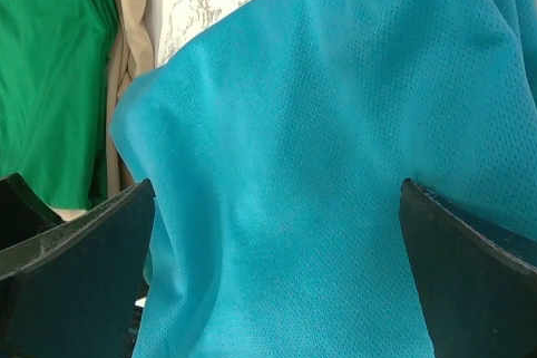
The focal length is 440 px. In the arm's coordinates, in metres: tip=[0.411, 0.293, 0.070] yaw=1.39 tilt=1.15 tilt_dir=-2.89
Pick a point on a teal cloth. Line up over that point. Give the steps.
Teal cloth: pixel (399, 64)
Where the gripper would land: (321, 191)
Error right in the picture ≈ 0.036 m
Error up in the picture ≈ 0.042 m
Picture right, in the arm's axes = (cos(yaw), sin(yaw)) = (cos(1.39), sin(1.39)) = (0.180, 0.984)
Picture up, in the arm's axes = (-sin(yaw), cos(yaw)) = (-0.984, 0.180)
Move = error right · picture right + error up · picture up = 0.036 · (0.180, 0.984) + 0.042 · (-0.984, 0.180) = (-0.035, 0.043) m
New position = tip + move = (0.411, 0.293) + (-0.035, 0.043) = (0.376, 0.336) m
Distance to move = √((-0.035)² + 0.043²) = 0.055 m
Lined up before the move (within 0.02 m)? 0.055 ≥ 0.02, so no
